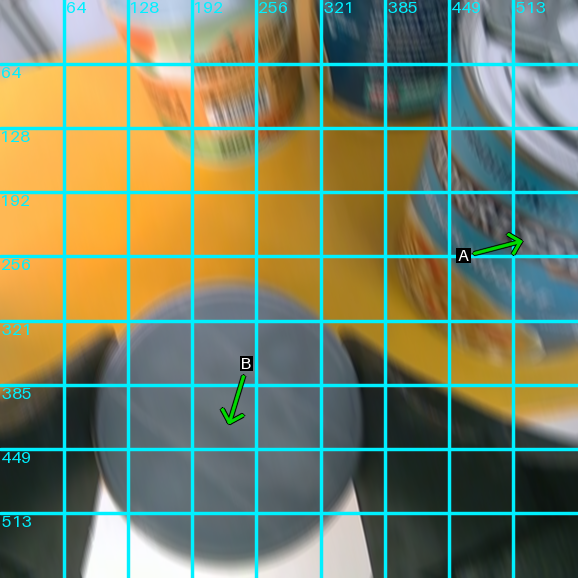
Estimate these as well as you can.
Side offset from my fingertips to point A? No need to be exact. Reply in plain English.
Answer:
Measured left/right from the fingertips, point A sits 7cm right.
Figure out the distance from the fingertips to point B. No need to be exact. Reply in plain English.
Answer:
The separation between the fingertips and point B measures 4cm.
